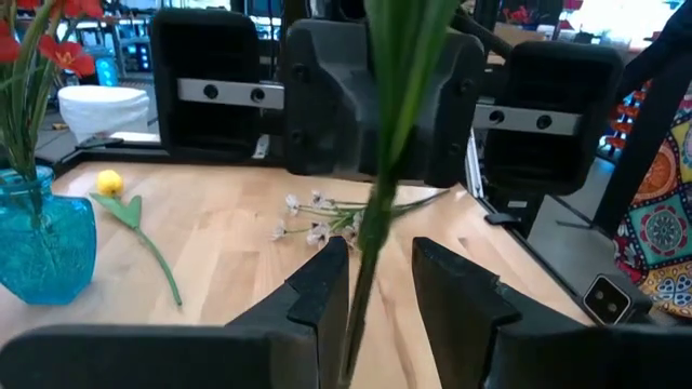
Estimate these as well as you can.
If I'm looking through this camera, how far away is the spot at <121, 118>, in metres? 2.362 metres
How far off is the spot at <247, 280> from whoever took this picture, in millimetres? 396 millimetres
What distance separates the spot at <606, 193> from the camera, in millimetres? 2260 millimetres
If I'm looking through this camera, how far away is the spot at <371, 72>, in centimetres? 11.4 centimetres
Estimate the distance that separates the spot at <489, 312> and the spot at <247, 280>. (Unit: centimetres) 37.0 centimetres
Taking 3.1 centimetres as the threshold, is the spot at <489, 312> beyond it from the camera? yes
